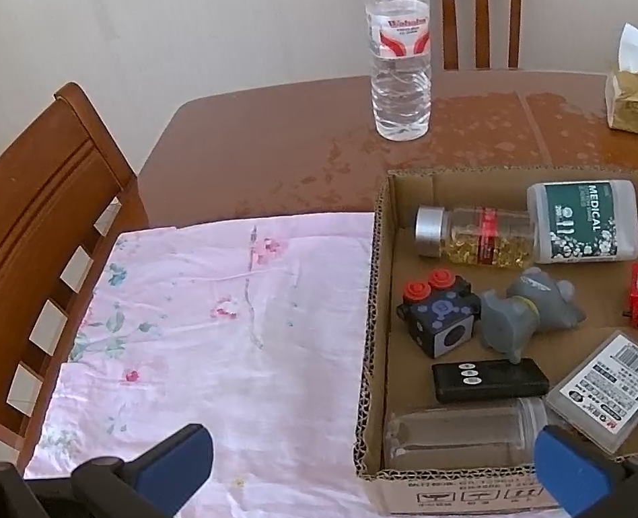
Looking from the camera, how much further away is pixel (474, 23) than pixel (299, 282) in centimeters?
roughly 70.1 cm
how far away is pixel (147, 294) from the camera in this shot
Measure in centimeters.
roughly 44.2 cm
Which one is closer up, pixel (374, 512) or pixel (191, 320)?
pixel (374, 512)
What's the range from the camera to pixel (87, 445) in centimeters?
roughly 34.3 cm
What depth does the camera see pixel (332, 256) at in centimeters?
roughly 43.0 cm
